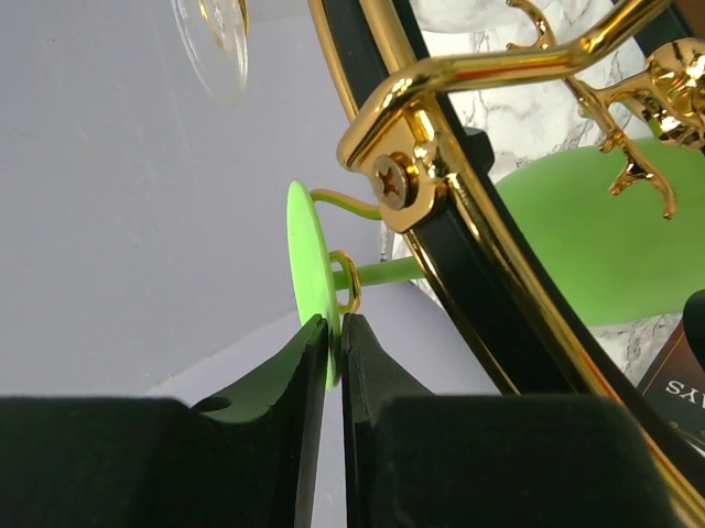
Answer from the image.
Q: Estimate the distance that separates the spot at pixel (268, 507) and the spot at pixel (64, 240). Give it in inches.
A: 16.4 inches.
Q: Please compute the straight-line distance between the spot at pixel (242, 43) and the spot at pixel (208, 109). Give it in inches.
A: 9.6 inches.
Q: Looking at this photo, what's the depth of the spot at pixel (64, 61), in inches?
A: 12.4 inches.
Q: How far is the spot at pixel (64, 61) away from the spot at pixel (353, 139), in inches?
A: 14.0 inches.
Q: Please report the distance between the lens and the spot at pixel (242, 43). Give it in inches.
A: 7.2 inches.
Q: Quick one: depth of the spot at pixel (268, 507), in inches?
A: 2.6 inches.
